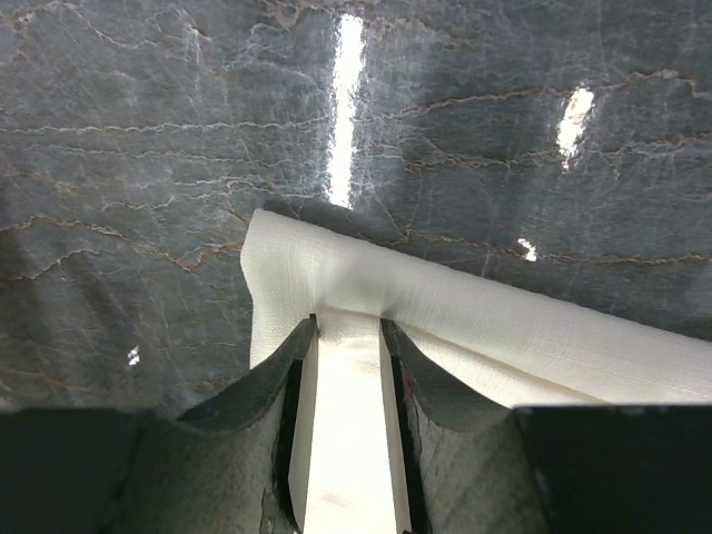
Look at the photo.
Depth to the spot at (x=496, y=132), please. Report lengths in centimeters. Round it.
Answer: About 11 cm.
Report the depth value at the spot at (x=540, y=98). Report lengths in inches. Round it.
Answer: About 4 in.
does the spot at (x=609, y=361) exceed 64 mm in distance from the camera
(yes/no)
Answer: Yes.
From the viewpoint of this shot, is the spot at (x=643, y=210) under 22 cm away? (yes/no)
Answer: Yes.
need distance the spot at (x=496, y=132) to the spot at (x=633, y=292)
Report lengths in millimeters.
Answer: About 62 mm.
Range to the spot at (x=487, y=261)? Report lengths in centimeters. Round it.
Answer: About 13 cm.
